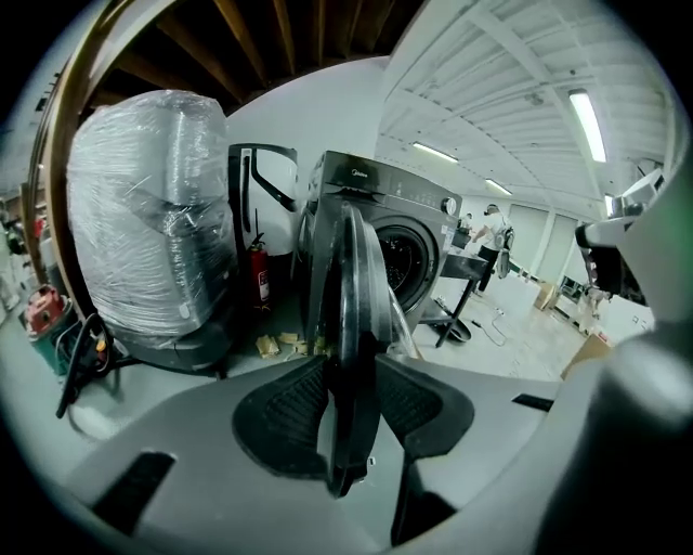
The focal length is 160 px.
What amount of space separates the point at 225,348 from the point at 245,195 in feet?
3.119

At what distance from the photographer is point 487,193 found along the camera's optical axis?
163.69 inches

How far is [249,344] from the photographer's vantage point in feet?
2.352

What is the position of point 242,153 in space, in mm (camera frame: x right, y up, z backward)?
(-709, 823, -826)

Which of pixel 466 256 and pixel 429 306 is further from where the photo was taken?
pixel 429 306

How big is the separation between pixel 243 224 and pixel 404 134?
159.71 inches

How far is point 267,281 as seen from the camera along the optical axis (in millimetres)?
886

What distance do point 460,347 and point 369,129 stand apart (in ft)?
7.639

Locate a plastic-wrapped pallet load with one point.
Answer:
(146, 216)

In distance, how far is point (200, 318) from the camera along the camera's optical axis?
47.0cm

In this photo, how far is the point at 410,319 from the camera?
0.784 metres

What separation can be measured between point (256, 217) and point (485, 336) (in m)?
2.518

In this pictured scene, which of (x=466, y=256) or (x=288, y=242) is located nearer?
(x=466, y=256)

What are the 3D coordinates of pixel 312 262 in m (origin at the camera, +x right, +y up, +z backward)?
(-0.115, 0.043, -0.518)

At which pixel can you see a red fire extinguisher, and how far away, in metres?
[264, 285], 0.868 metres

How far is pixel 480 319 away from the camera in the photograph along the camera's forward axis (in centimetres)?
179.3

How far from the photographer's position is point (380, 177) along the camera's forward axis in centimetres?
43.7

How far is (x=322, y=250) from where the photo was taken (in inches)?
19.66

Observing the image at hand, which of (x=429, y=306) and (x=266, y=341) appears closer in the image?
(x=266, y=341)
